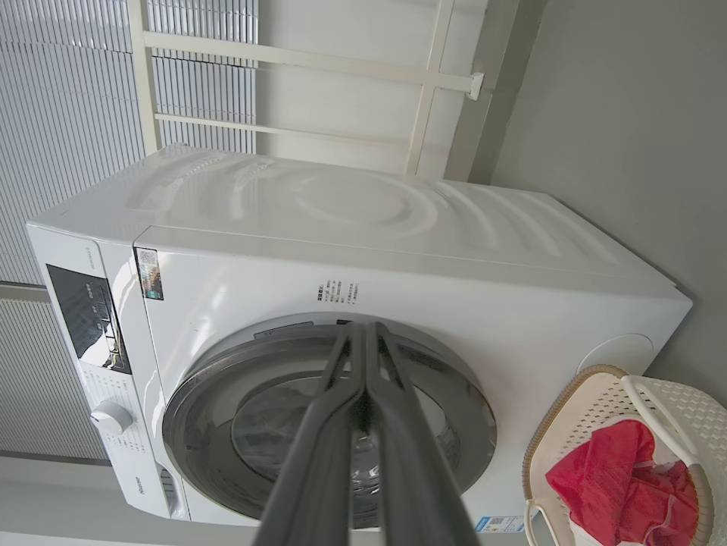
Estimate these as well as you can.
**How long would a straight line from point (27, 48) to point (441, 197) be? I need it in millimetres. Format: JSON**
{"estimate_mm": 1201}

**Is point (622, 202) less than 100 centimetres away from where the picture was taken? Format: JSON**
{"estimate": true}

